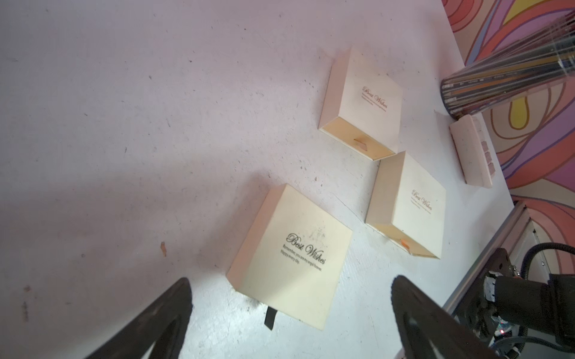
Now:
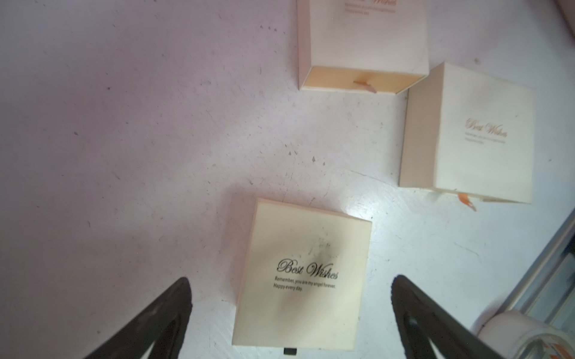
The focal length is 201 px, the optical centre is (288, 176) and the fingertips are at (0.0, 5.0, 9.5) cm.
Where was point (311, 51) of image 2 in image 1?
[340, 107]
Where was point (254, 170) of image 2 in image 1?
[274, 168]
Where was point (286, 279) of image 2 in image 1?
[290, 250]
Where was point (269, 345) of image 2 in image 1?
[263, 302]
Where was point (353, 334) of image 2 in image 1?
[325, 316]
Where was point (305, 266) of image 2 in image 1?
[305, 245]
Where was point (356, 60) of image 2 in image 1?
[362, 126]
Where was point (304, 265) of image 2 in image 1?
[305, 244]
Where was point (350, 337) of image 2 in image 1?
[323, 318]
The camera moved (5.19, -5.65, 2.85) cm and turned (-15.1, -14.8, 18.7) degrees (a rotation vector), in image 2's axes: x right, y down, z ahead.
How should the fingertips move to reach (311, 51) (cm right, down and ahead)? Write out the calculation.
Match in image 1: (340, 107)
Lens distortion: small
Without the rotation = (340, 107) rotated by (15.1, 14.8, -18.7) degrees = (371, 2)
Shift in x = 371 - 311 = 60 px
Pixels from centre = 371 - 288 = 83 px
Depth = (focal length * move right - pixels from centre * move ahead) / shift = (201 * 5.19 - 83 * 2.85) / 60 = (1043.19 - 236.55) / 60 = 806.64 / 60 = 13.4 cm
Right of the camera: about 1.5 cm
Down from the camera: about -7.8 cm
From the fingertips = (right, down, depth) - fingertips = (1.5, -7.8, 13.4) - (0.0, 5.0, 9.5) = (1.5, -12.8, 3.9) cm
Would closing now pinch that exact spot? no
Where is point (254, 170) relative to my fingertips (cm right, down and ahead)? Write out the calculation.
Match in image 1: (274, 168)
Lens distortion: small
Without the rotation = (274, 168) rotated by (15.1, 14.8, -18.7) degrees = (315, 110)
Shift in x = 315 - 254 = 61 px
Pixels from centre = 315 - 288 = 27 px
Depth = (focal length * move right - pixels from centre * move ahead) / shift = (201 * 5.19 - 27 * 2.85) / 61 = (1043.19 - 76.95) / 61 = 966.24 / 61 = 15.8 cm
Right of the camera = (x - centre x) * depth / focal length = (254 - 288) * 15.8 / 201 = -2.7 cm
Down from the camera = (y - centre y) * depth / focal length = (170 - 176) * 15.8 / 201 = -0.5 cm
From the fingertips = (right, down, depth) - fingertips = (-2.7, -0.5, 15.8) - (0.0, 5.0, 9.5) = (-2.7, -5.5, 6.3) cm
Would closing now pinch that exact spot? no
